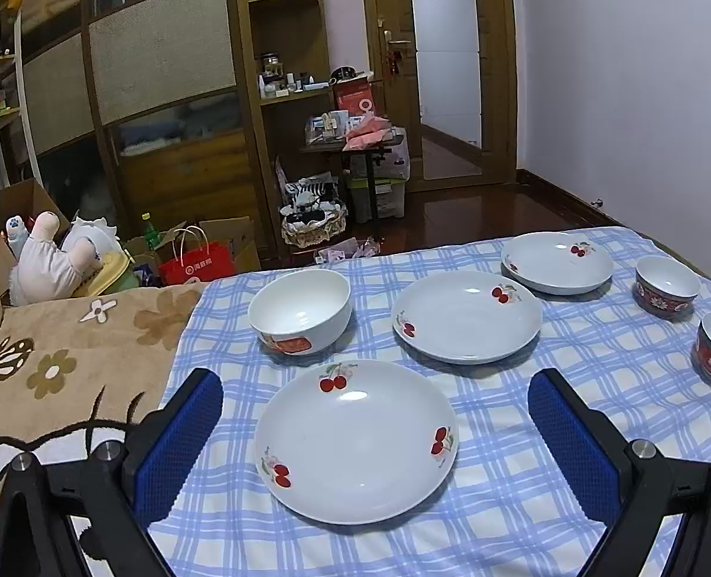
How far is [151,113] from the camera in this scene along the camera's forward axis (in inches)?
50.14

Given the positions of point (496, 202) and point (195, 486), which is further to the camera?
point (496, 202)

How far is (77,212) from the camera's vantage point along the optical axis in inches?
56.24

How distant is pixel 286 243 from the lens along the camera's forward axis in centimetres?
147.4

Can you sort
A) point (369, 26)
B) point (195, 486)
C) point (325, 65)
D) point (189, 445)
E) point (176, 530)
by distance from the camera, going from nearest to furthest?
1. point (189, 445)
2. point (176, 530)
3. point (195, 486)
4. point (325, 65)
5. point (369, 26)

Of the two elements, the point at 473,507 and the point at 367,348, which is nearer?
the point at 473,507

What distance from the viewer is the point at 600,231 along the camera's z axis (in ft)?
1.969

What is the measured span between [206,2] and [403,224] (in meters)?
1.388

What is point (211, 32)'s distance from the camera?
1.058 m

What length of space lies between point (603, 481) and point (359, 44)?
6.843 feet

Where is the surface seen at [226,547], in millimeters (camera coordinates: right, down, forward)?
(-114, 225, 241)

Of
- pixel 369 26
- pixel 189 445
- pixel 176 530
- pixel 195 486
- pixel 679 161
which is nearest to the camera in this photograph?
pixel 189 445

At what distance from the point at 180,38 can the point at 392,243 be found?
128.5 centimetres

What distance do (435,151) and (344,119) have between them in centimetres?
97.2

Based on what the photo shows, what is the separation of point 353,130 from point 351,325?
976mm

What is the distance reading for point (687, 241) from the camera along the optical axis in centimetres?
96.8

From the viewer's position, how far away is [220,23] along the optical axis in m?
1.045

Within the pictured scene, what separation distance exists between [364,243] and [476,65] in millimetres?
1408

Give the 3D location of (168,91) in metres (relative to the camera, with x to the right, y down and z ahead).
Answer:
(-0.759, -0.764, 1.151)

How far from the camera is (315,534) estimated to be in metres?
0.250

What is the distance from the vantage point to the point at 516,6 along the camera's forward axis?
1.564 meters

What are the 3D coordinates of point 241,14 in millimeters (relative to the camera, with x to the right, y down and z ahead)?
(-449, -1012, 1030)

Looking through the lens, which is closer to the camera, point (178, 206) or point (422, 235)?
point (178, 206)
